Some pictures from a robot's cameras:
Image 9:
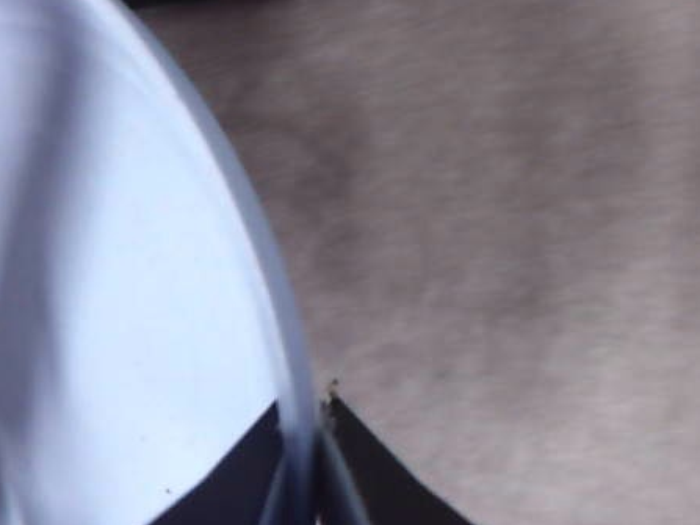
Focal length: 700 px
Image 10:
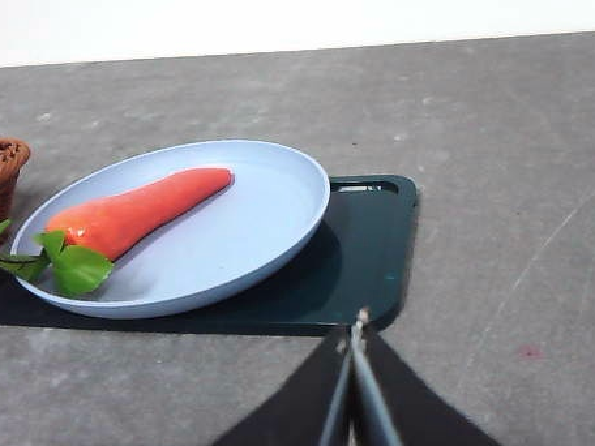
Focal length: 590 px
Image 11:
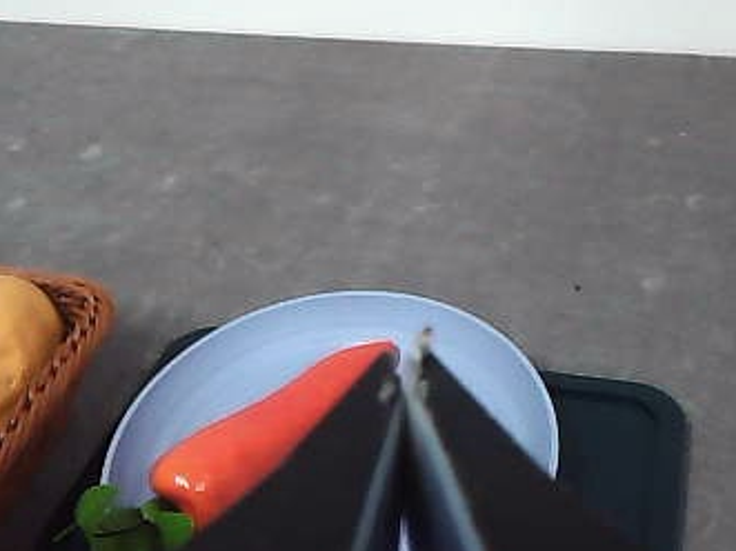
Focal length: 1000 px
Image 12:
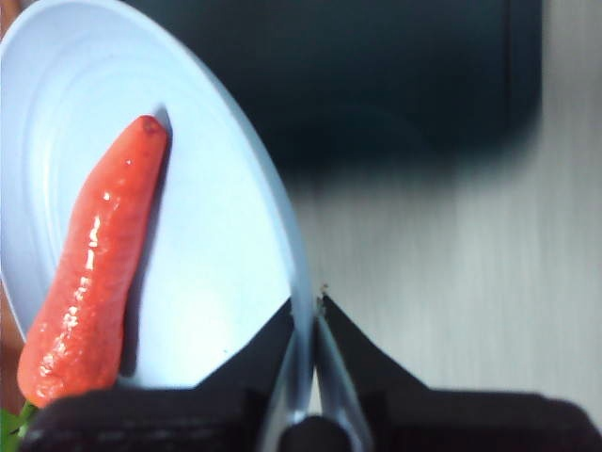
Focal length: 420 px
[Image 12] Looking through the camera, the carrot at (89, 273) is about 0.18 metres away.
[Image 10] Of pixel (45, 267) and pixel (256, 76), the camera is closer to pixel (45, 267).
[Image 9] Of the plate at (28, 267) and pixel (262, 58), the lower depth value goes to the plate at (28, 267).
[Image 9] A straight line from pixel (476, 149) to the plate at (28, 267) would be 0.15 metres long.
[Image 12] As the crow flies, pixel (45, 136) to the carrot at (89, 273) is 0.07 metres.
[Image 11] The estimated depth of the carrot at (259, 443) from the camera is 0.44 metres.
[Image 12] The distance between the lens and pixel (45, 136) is 0.20 metres.
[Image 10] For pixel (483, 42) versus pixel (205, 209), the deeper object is pixel (483, 42).
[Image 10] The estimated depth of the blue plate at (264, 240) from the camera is 0.38 metres.
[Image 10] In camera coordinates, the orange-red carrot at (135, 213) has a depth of 0.39 metres.
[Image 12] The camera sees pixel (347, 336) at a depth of 0.10 metres.
